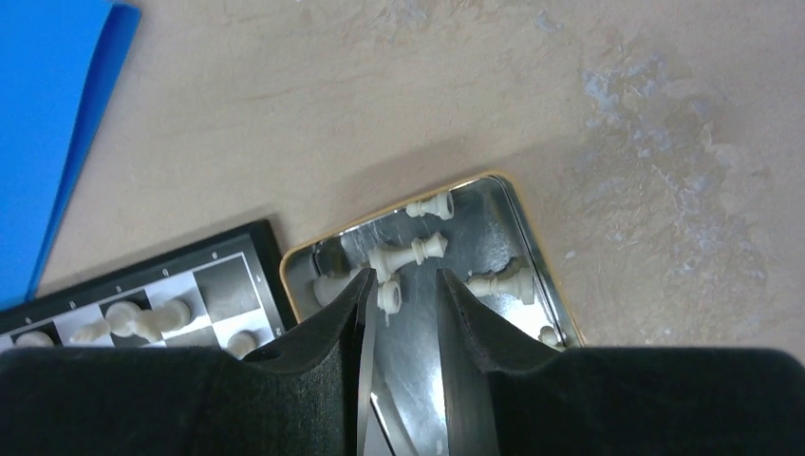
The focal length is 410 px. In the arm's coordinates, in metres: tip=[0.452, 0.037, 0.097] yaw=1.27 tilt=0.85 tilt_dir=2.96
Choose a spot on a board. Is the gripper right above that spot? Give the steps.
Board: pixel (219, 273)
Where the gripper would land: (425, 256)
Gap right in the picture ≈ -0.114 m
Gap up in the picture ≈ -0.010 m
Picture right, in the arm's axes = (cos(yaw), sin(yaw)) = (cos(1.27), sin(1.27)) = (0.296, 0.955)
Picture up, in the arm's axes = (-sin(yaw), cos(yaw)) = (-0.955, 0.296)
Move = gap right × picture right + gap up × picture up = -0.114 × (0.296, 0.955) + (-0.010) × (-0.955, 0.296) = (-0.024, -0.112) m
New position = tip + move = (0.452, 0.037) + (-0.024, -0.112) = (0.428, -0.075) m
Distance to move = √((-0.024)² + (-0.112)²) = 0.115 m
Lined up (within 0.02 m)? 0.115 ≥ 0.02, so no
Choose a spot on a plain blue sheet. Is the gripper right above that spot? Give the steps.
Plain blue sheet: pixel (65, 38)
Where the gripper would land: (425, 256)
Gap right in the picture ≈ -0.196 m
Gap up in the picture ≈ 0.118 m
Picture right, in the arm's axes = (cos(yaw), sin(yaw)) = (cos(1.27), sin(1.27)) = (0.296, 0.955)
Picture up, in the arm's axes = (-sin(yaw), cos(yaw)) = (-0.955, 0.296)
Move = gap right × picture right + gap up × picture up = -0.196 × (0.296, 0.955) + 0.118 × (-0.955, 0.296) = (-0.171, -0.152) m
New position = tip + move = (0.452, 0.037) + (-0.171, -0.152) = (0.281, -0.115) m
Distance to move = √((-0.171)² + (-0.152)²) = 0.229 m
Lined up (within 0.02 m)? 0.229 ≥ 0.02, so no
